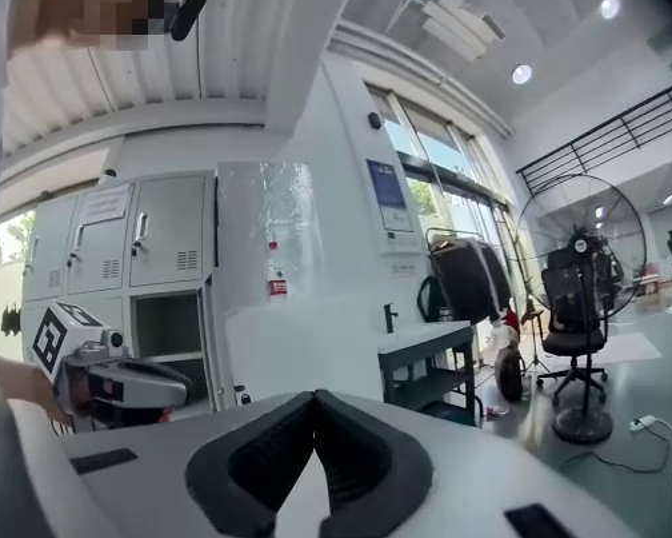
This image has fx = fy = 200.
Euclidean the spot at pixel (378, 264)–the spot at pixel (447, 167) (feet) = 8.3
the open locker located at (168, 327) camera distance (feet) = 2.3
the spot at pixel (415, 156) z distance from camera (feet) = 8.0
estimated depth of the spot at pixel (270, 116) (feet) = 4.1
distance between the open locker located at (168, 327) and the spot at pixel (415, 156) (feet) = 10.0
